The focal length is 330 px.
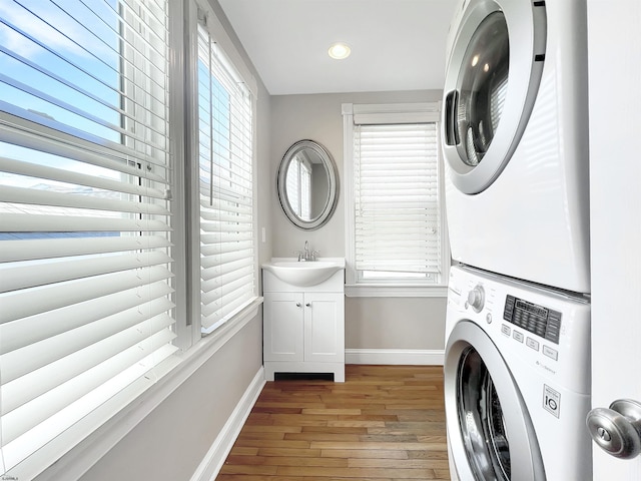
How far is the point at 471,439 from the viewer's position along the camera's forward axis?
999 millimetres

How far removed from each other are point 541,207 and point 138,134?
3.85 feet

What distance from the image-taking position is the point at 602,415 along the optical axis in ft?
1.28

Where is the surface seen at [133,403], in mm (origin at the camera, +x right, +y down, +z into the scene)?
(-527, 459, 918)

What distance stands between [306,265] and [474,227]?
189 centimetres

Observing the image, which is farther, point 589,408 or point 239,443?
point 239,443

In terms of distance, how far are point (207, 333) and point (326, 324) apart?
45.4 inches

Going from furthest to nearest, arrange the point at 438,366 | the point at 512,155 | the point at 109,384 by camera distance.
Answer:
the point at 438,366
the point at 109,384
the point at 512,155

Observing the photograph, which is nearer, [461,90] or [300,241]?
[461,90]

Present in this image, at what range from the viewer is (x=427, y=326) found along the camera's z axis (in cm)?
278

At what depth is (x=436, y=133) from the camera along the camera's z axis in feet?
9.00

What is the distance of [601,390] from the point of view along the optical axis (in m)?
0.44

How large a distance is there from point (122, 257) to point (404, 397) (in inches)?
78.5

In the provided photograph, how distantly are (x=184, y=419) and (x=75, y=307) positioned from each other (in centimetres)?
73

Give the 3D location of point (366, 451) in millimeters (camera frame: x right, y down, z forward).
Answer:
(235, 1088, 1681)

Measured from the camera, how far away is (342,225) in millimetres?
2818

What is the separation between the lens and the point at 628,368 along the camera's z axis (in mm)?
386

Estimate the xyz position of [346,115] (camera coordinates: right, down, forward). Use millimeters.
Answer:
(217, -1059, 2766)

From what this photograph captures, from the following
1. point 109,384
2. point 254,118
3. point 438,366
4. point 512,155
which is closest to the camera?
point 512,155

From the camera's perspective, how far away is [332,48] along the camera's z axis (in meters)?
2.11

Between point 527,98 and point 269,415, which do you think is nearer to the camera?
point 527,98

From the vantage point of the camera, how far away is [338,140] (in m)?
2.79

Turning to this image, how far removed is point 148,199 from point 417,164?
7.29ft
